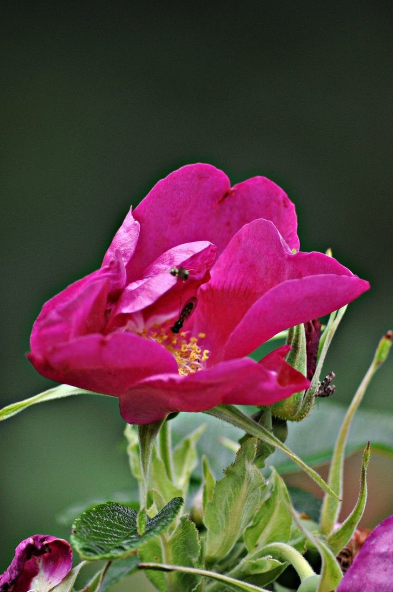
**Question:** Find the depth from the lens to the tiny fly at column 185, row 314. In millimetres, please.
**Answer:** 270

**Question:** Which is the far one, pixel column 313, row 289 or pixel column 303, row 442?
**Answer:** pixel column 303, row 442

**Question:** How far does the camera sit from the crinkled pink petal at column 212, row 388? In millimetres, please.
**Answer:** 217

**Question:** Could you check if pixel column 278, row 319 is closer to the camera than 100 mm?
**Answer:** No.

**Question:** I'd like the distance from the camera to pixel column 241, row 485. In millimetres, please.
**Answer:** 244

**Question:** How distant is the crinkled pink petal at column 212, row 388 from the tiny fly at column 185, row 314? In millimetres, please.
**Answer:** 56

